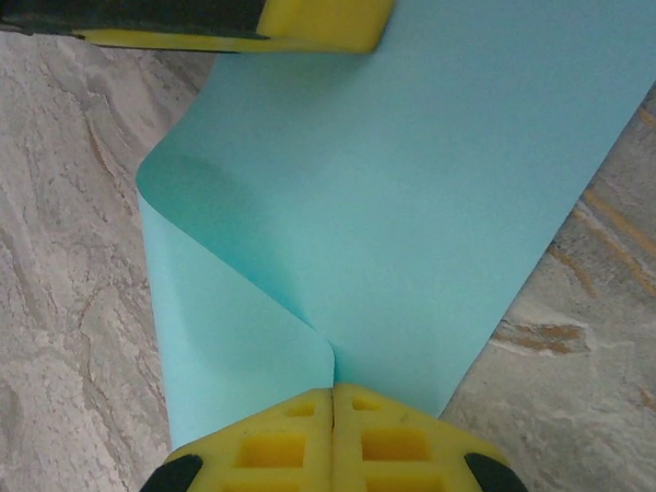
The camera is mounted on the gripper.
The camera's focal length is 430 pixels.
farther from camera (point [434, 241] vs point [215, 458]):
Point [434, 241]
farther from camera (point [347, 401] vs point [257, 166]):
Point [257, 166]
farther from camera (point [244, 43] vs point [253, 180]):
Point [253, 180]
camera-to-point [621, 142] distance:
3.1 inches
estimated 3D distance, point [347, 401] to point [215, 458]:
1.1 inches
